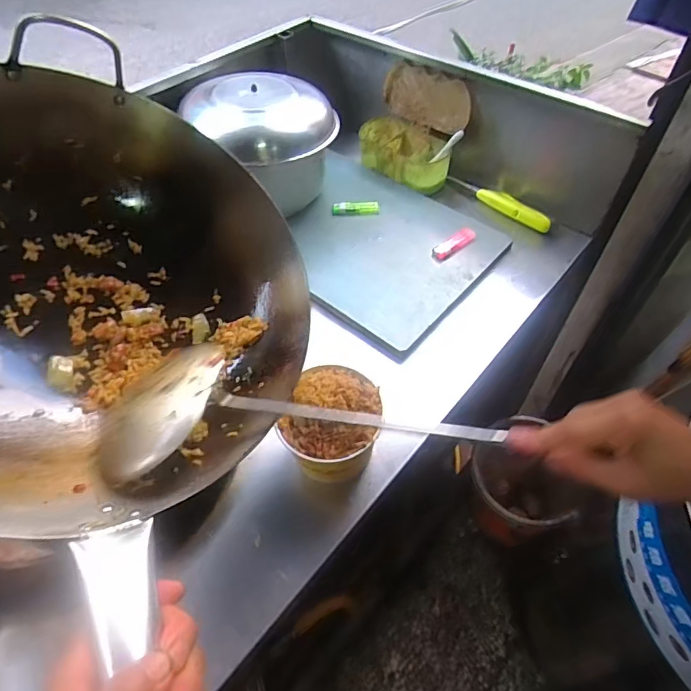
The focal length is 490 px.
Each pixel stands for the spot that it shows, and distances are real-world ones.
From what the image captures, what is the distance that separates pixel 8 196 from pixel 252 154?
1.174 feet

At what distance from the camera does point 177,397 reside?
0.364 m

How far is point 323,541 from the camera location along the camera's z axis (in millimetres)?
527

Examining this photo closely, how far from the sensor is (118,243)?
474mm

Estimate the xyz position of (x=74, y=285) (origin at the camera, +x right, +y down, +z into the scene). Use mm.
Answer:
(-247, -55, 450)

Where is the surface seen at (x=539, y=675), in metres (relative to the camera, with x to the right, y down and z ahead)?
(0.417, 0.706, 1.060)

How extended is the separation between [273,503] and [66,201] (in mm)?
367

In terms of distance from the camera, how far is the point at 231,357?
460 mm

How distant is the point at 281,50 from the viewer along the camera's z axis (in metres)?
0.841

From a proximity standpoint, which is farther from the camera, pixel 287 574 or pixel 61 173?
pixel 287 574

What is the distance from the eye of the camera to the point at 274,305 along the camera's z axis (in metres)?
0.469

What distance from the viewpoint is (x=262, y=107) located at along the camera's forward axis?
27.90 inches

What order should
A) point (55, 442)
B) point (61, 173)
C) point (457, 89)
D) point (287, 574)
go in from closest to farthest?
point (55, 442) < point (61, 173) < point (287, 574) < point (457, 89)

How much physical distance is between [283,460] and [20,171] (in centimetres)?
38.1

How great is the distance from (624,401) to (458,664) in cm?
103.1

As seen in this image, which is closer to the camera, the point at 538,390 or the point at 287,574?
the point at 287,574

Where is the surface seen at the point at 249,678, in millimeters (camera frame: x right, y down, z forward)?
(-101, 355, 537)

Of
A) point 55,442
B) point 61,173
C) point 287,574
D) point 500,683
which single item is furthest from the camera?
point 500,683

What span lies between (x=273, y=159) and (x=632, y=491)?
619 mm

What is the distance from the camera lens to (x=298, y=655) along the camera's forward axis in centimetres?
108.3

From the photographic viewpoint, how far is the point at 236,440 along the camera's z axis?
391 mm

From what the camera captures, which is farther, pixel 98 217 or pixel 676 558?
pixel 676 558

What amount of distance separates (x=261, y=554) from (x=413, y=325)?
33.7 cm
